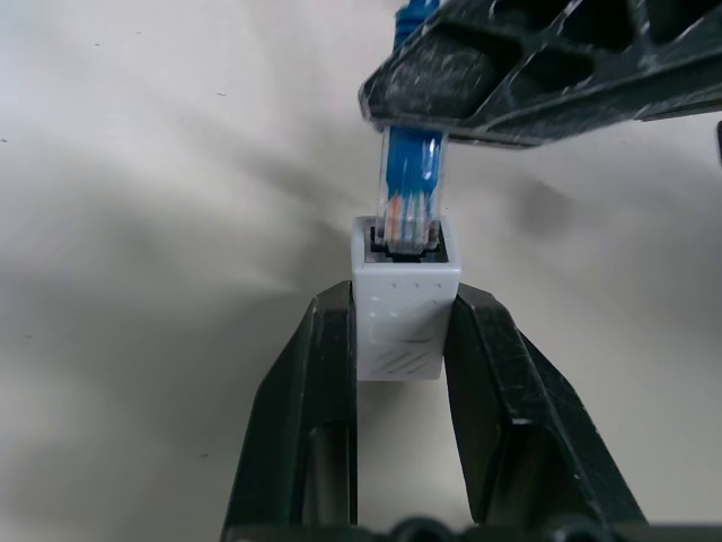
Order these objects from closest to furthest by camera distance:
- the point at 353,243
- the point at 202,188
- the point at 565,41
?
the point at 565,41 → the point at 353,243 → the point at 202,188

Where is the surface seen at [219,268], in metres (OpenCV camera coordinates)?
(-0.035, -0.001, 0.110)

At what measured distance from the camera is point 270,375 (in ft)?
0.227

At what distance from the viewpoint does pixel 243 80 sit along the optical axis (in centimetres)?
13.8

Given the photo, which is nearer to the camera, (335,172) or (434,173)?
(434,173)

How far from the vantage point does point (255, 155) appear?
12.6 centimetres

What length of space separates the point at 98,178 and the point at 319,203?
5.8 centimetres

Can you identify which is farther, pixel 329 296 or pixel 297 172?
pixel 297 172

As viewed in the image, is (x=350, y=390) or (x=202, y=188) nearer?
(x=350, y=390)

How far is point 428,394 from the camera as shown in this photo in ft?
0.314

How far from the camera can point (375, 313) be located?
8.7 centimetres

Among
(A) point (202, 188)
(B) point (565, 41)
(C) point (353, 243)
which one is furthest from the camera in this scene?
(A) point (202, 188)

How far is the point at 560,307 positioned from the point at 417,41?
0.080 metres

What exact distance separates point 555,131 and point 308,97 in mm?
89

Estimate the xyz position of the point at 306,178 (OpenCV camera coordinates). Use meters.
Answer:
(-0.015, -0.027, 0.126)

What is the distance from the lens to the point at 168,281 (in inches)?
4.22

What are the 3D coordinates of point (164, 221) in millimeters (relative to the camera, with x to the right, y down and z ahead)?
(-50, -13, 114)

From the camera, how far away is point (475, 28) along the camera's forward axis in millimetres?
65

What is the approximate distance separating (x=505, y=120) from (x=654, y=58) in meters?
0.021

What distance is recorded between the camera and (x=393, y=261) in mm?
87

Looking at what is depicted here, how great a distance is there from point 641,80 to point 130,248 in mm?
110

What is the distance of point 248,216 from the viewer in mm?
118
